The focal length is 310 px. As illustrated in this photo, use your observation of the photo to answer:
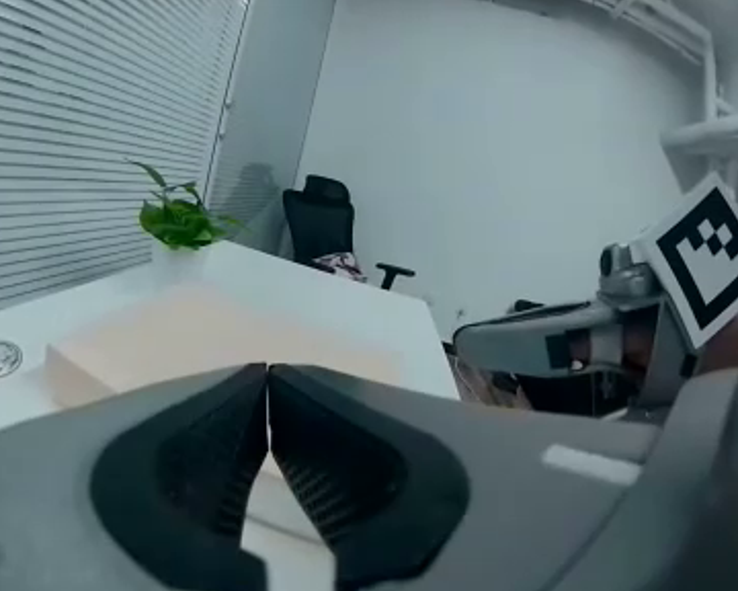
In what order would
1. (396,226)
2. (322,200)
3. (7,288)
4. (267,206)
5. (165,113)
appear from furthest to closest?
(396,226), (322,200), (267,206), (165,113), (7,288)

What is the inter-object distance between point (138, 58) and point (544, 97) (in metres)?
2.625

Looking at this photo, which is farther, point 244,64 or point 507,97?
point 507,97

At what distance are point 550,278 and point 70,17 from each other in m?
2.950

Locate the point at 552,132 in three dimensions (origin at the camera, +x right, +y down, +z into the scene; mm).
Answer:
(1451, -1109, 2106)

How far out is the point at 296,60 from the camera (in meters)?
1.247

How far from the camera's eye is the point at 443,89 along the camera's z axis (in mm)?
1922

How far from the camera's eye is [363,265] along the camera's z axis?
88.47 inches

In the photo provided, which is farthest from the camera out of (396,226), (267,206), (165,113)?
(396,226)

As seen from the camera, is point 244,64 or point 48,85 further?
point 244,64

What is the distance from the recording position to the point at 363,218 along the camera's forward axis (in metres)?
2.134

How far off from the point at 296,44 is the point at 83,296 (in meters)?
1.514

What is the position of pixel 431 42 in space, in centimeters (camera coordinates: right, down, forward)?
(57.2, -173.2, 181.0)

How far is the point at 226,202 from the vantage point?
107.3cm

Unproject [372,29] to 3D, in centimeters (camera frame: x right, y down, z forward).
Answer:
(15.0, -182.8, 172.5)

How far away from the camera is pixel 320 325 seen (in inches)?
22.88

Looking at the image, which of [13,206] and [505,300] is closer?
[13,206]

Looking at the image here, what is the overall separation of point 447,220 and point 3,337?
2.312 meters

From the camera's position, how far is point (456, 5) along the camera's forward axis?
174.9cm

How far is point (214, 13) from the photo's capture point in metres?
0.565

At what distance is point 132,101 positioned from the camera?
0.447m

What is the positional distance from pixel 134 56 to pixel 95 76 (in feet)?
0.385

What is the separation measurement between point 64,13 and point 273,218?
155.7 centimetres
